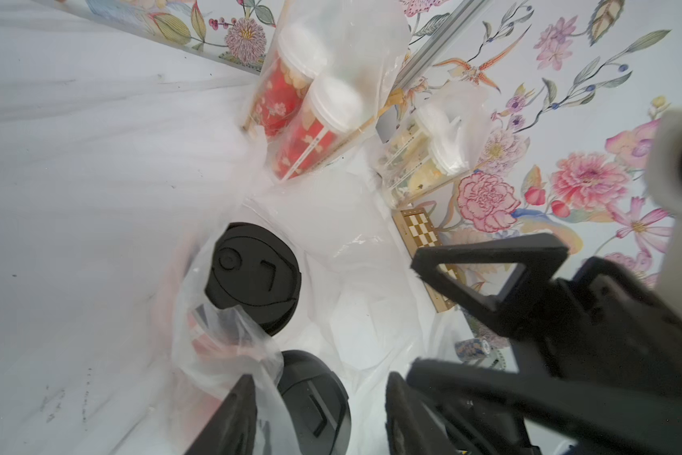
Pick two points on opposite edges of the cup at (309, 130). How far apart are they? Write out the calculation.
True size ≈ 17.5 cm
Opposite edges: (272, 168), (353, 87)
Apparent size = √((353 − 272)² + (168 − 87)²) = 115 px
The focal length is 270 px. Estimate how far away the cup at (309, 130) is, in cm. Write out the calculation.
Depth = focal length × true size / apparent size = 270 × 17.5 / 115 = 41.1 cm
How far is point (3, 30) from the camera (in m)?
0.335
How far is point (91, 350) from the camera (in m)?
0.265
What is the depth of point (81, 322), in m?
0.268
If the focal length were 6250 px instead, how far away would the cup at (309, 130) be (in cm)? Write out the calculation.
Depth = focal length × true size / apparent size = 6250 × 17.5 / 115 = 951.1 cm
